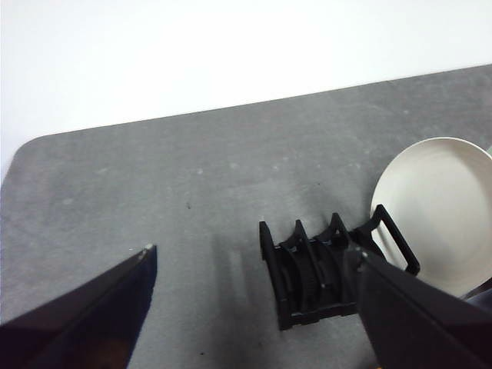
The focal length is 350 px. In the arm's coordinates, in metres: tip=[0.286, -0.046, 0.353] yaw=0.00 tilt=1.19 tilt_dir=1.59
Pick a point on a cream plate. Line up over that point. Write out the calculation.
Cream plate: pixel (434, 211)
Going straight down, the gripper lands: below the image
Error right in the image: about 0.230 m
Error up in the image: about 0.242 m
Image right, in the arm's axes = (cos(yaw), sin(yaw)) = (cos(0.00), sin(0.00)) = (1.000, 0.000)
Image up, in the arm's axes = (-sin(yaw), cos(yaw)) = (0.000, 1.000)
Move = error right * image right + error up * image up = 0.230 * (1.000, 0.000) + 0.242 * (0.000, 1.000) = (0.230, 0.242) m
Goal = tip + move = (0.286, -0.046) + (0.230, 0.242) = (0.516, 0.196) m
Length of the move = sqrt(0.230^2 + 0.242^2) = 0.334 m
Already lined up (within 0.02 m)? 0.334 >= 0.02, so no
